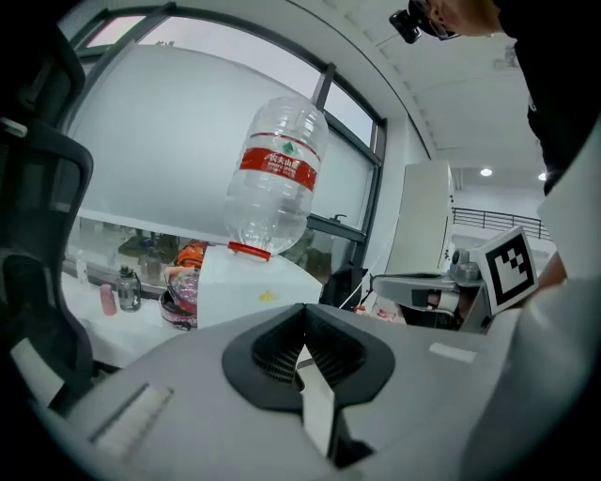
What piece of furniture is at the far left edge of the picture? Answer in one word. Chair
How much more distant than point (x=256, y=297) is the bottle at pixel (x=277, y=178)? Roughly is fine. Around 5cm, I think.
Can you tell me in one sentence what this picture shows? A wide-angle view over a gripper's black fingers shows a large clear water bottle upside down on a white object, with windows behind it and a person at the right.
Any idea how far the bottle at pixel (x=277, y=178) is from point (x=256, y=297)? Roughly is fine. 25cm
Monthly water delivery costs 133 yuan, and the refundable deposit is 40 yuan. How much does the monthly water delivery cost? The monthly water delivery costs 133 yuan.
